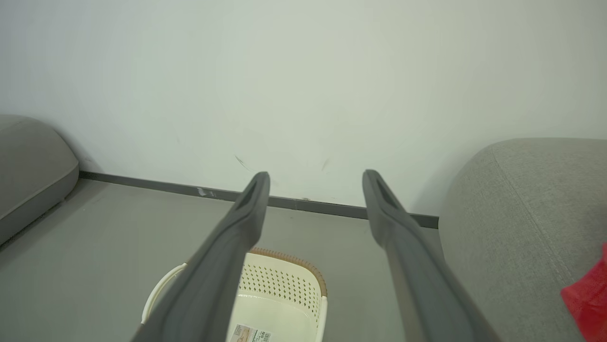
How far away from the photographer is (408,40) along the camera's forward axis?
393 millimetres

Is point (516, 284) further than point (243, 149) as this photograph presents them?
No

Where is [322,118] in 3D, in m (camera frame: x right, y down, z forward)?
(0.041, -0.114, 0.528)

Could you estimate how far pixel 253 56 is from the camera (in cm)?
48.4

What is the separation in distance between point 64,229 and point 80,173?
343 millimetres

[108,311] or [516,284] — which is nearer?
[516,284]

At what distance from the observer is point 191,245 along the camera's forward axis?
67.0 centimetres

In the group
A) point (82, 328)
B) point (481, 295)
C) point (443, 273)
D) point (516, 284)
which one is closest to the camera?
point (443, 273)

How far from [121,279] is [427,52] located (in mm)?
872

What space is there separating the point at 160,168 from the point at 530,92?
0.990 meters

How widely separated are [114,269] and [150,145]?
376mm

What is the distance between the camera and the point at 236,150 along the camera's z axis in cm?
66.0

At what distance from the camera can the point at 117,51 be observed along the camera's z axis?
565 millimetres

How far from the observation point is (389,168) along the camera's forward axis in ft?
1.834

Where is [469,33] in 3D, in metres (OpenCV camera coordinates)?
(0.263, -0.217, 0.365)

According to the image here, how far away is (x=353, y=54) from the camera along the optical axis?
1.415ft

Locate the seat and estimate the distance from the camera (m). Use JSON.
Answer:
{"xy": [521, 213], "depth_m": 0.276}

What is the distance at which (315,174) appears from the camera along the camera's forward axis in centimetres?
63.4
